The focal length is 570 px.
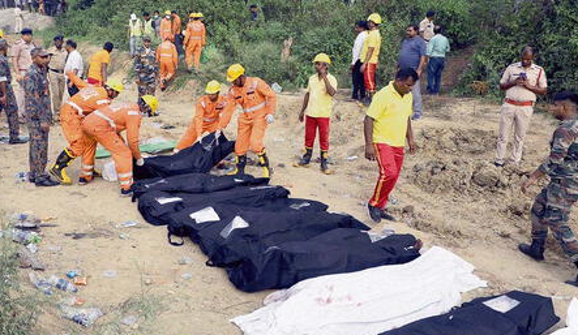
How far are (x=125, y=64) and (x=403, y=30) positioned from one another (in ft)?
26.7

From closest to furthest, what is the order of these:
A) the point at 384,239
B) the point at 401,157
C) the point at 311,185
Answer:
the point at 384,239 < the point at 401,157 < the point at 311,185

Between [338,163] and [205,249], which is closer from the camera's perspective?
[205,249]

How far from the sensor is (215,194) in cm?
617

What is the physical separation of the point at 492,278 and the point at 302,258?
177cm

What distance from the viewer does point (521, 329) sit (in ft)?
11.7

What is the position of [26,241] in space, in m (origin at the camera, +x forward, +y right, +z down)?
(5.26, -2.32, 0.66)

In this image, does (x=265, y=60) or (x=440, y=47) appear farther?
(x=265, y=60)

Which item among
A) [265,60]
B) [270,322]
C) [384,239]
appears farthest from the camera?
[265,60]

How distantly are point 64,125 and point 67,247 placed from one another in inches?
89.7

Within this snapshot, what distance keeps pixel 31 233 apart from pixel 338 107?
643cm

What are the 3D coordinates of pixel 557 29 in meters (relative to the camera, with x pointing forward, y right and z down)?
(10.85, 5.22, -2.69)

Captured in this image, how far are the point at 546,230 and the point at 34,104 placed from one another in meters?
6.03

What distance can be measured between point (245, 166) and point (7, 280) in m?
4.92

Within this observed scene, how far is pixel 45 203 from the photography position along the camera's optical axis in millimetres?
6499

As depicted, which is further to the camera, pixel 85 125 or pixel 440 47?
pixel 440 47

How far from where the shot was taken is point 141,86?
1192 centimetres

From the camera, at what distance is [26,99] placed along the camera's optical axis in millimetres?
7314

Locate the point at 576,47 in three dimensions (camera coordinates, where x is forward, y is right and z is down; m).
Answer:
(10.05, 5.18, -2.17)

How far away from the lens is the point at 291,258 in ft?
14.8

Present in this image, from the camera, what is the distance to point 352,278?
14.1ft

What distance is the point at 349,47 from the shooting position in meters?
14.1

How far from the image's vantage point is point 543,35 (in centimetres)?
1091
